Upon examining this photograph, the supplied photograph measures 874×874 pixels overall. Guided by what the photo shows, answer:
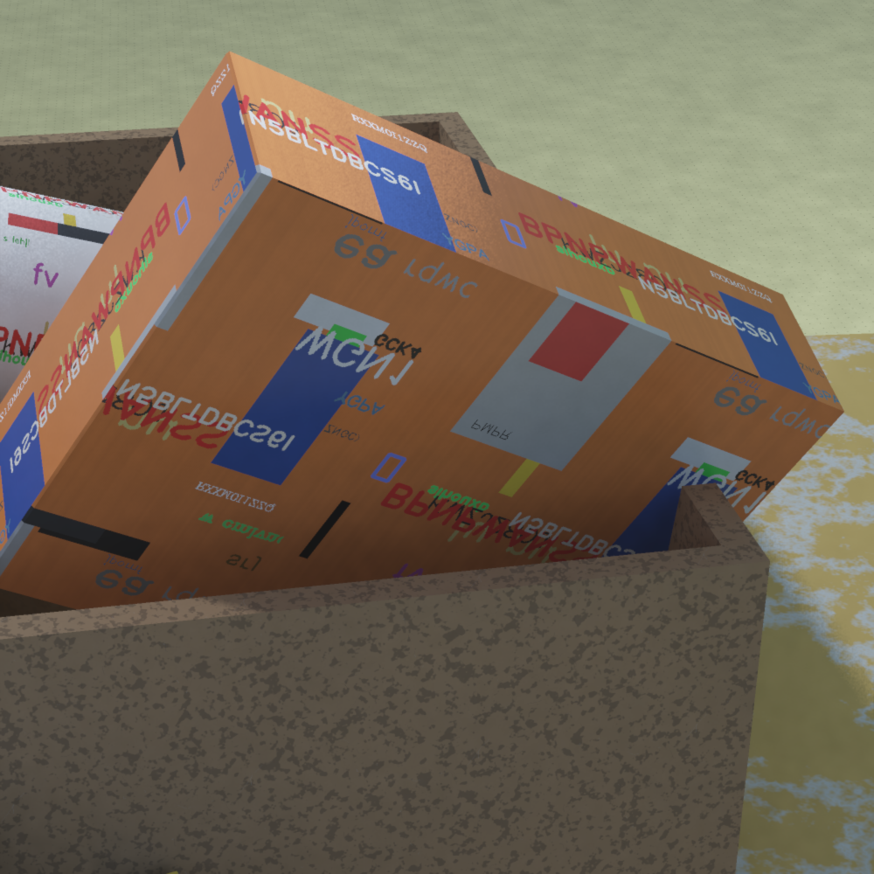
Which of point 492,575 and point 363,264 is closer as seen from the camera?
point 363,264

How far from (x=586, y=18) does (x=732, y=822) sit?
3.268 meters

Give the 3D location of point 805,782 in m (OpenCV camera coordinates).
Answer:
(0.140, 0.132, 0.814)

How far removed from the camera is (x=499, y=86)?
347.3 cm

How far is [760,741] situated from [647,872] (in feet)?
0.572

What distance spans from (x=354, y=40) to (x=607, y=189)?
78.0 centimetres

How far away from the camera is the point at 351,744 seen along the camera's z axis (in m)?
0.625

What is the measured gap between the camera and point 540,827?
65.5 centimetres

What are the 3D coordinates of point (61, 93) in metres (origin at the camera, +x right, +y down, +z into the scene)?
(-0.597, -0.547, 3.398)

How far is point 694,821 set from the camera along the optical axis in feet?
2.193

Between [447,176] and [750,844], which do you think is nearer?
[447,176]

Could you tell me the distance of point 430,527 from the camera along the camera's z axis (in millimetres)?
655

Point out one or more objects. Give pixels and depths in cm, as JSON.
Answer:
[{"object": "box", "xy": [377, 371], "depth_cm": 60.7}]

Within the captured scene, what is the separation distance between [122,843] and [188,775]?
0.029 metres

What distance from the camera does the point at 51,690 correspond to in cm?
59.3

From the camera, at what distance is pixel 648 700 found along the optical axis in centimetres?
64.2

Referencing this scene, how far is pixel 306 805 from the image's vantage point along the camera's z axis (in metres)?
0.632

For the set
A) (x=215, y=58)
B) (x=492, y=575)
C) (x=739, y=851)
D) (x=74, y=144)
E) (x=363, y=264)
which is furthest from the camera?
(x=215, y=58)
